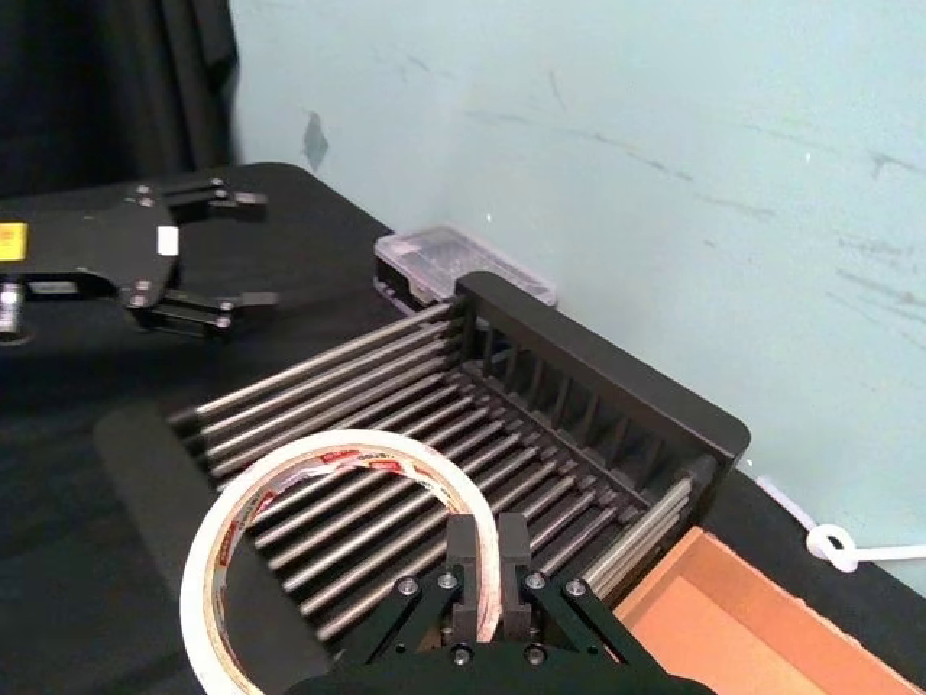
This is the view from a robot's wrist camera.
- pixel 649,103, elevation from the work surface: 209 millimeters
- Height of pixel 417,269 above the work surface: 50 millimeters
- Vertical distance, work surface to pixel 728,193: 174 millimeters
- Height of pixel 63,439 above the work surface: 0 millimeters
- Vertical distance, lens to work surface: 290 millimeters
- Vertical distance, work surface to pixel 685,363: 51 millimeters
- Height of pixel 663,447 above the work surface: 62 millimeters
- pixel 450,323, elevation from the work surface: 62 millimeters
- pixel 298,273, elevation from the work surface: 0 millimeters
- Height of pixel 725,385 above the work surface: 53 millimeters
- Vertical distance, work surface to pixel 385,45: 188 millimeters
